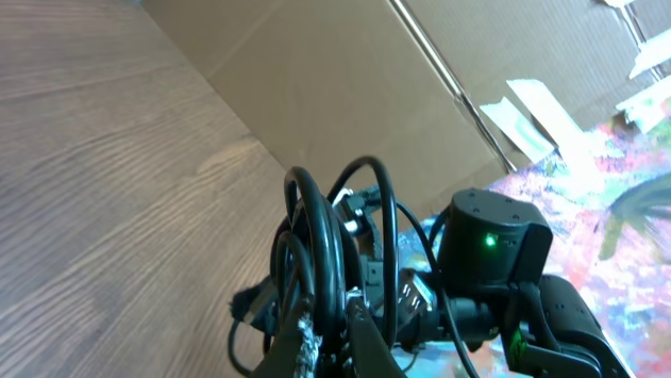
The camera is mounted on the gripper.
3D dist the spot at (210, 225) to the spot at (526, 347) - 0.496 meters
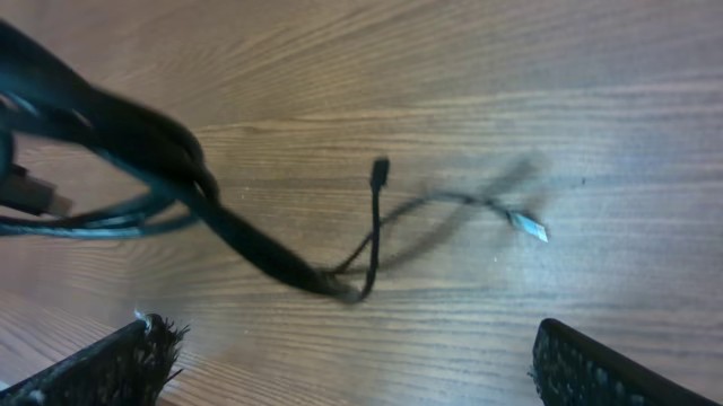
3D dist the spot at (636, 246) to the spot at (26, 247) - 0.917 meters
